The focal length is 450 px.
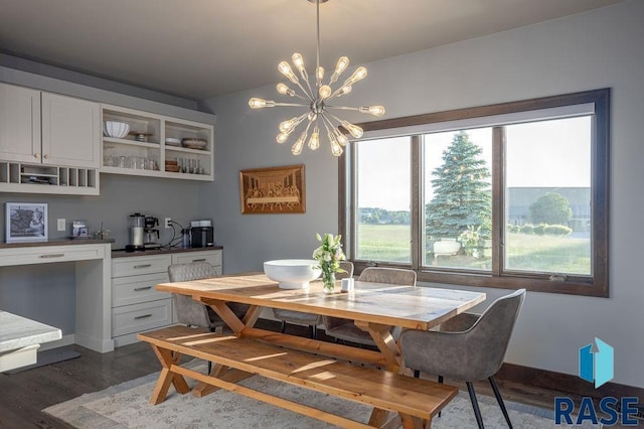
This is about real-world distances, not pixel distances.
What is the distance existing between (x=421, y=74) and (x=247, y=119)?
208 centimetres

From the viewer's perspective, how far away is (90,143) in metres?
4.10

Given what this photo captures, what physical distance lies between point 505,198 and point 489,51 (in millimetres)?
1145

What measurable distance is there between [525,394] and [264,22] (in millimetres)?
3206

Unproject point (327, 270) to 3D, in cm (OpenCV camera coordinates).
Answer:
(3, 34, 274)

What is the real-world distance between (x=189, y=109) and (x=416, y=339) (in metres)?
4.18

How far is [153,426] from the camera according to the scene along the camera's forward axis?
2.62 metres

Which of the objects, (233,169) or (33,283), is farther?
(233,169)

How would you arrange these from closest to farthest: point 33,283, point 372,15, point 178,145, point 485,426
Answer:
point 485,426
point 372,15
point 33,283
point 178,145

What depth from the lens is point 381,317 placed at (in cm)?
211

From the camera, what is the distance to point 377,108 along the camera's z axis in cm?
258

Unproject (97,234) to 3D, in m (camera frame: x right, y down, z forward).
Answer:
(-2.25, 0.20, 4.46)

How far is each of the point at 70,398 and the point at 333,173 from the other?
9.08ft

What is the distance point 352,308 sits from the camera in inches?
89.2

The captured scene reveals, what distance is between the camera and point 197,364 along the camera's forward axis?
367 cm

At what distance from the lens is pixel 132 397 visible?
3.03m

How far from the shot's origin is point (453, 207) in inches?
147

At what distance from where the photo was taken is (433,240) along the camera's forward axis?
3.84m

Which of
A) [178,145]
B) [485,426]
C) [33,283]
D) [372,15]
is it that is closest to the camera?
[485,426]

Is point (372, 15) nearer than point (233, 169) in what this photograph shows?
Yes

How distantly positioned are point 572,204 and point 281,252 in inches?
108

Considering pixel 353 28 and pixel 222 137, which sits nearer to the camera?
pixel 353 28

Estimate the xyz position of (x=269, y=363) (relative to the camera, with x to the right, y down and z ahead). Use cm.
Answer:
(-29, 82, 247)
